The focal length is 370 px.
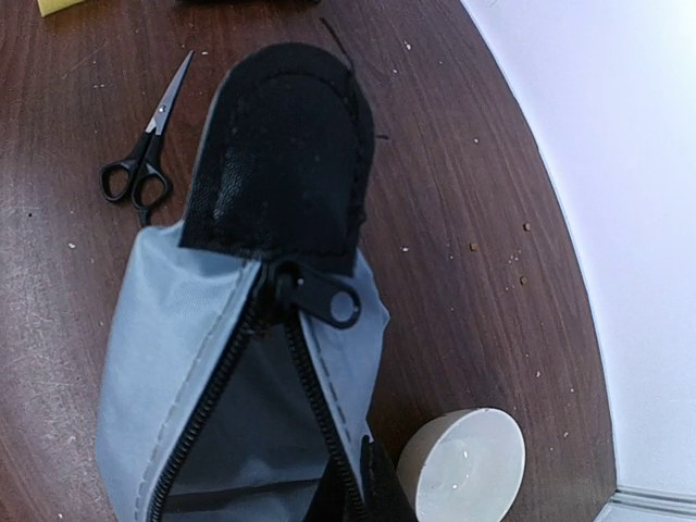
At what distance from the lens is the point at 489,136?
41.5cm

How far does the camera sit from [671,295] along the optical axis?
1.205 ft

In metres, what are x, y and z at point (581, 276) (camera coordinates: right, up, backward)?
(0.323, -0.026, -0.455)

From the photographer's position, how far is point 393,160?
1.102 feet

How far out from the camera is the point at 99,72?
227 millimetres

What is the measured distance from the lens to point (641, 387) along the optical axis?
0.42 metres

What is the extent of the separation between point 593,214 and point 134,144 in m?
0.55

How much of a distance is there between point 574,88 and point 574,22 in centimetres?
9.8

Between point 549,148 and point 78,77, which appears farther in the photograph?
point 549,148

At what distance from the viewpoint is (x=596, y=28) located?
0.35 m

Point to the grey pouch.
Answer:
[218, 359]

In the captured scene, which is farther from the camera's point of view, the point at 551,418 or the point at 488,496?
the point at 551,418

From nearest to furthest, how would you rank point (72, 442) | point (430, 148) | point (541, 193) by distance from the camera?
point (72, 442) < point (430, 148) < point (541, 193)

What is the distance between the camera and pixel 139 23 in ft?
0.81

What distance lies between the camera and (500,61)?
1.565ft

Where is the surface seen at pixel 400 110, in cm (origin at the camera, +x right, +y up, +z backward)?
(4.8, 15.1, -35.5)

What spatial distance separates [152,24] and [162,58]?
4.6 centimetres

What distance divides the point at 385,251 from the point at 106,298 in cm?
22.2
